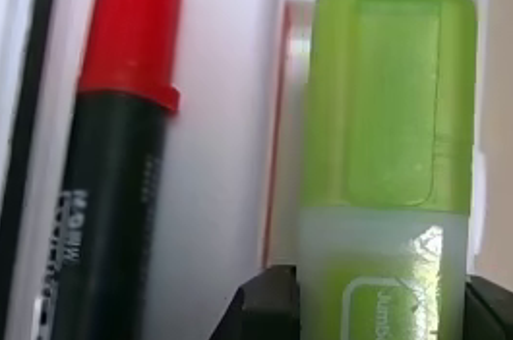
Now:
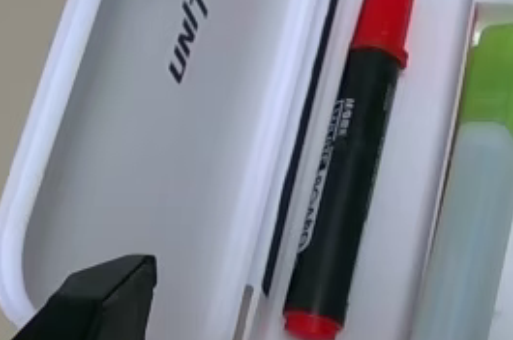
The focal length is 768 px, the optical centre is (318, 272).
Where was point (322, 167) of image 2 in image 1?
[43, 318]
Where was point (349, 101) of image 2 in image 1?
[79, 195]
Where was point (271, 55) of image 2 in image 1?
out of view
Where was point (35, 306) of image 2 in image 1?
out of view
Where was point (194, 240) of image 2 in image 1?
out of view
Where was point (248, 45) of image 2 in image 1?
out of view
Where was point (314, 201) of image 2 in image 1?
out of view
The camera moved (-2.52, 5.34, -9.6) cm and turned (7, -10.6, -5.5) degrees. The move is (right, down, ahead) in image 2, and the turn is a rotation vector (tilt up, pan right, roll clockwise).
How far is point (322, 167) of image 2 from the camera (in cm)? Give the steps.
Same point in image 1: (43, 318)
Lens distortion: small
With the camera's turn undone = (43, 318) rotated by (-7, 10.6, 5.5) degrees = (185, 390)
Disparity in y = 390 − 167 = 223 px
Pixels from centre = 390 − 272 = 118 px
Depth = (focal length × move down − pixels from centre × move ahead) ÷ disparity = (768 × 5.34 − 118 × (-9.6)) ÷ 223 = (4101.12 − (-1132.8)) ÷ 223 = 5233.92 ÷ 223 = 23.5 cm
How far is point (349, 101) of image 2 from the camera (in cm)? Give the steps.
Same point in image 1: (79, 195)
Lens distortion: small
With the camera's turn undone = (79, 195) rotated by (-7, 10.6, 5.5) degrees = (232, 275)
Disparity in y = 275 − 101 = 174 px
Pixels from centre = 275 − 272 = 3 px
Depth = (focal length × move down − pixels from centre × move ahead) ÷ disparity = (768 × 5.34 − 3 × (-9.6)) ÷ 174 = (4101.12 − (-28.8)) ÷ 174 = 4129.92 ÷ 174 = 23.7 cm
